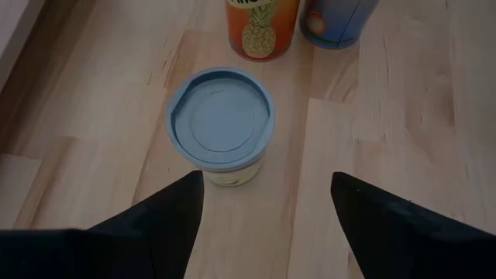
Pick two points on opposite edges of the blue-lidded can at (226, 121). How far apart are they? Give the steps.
Real span ≈ 6.3 cm
Endpoints: (188, 159), (263, 86)
Apparent span = √((263 − 188)² + (159 − 86)²) = 105 px
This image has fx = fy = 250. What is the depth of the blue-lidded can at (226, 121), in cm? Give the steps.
Depth = focal length × real span / apparent span = 250 × 6.3 / 105 = 15.0 cm
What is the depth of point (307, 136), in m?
0.23
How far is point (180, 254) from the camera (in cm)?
7.9
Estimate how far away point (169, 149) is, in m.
0.23
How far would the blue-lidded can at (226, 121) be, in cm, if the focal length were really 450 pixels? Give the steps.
Depth = focal length × real span / apparent span = 450 × 6.3 / 105 = 27.0 cm
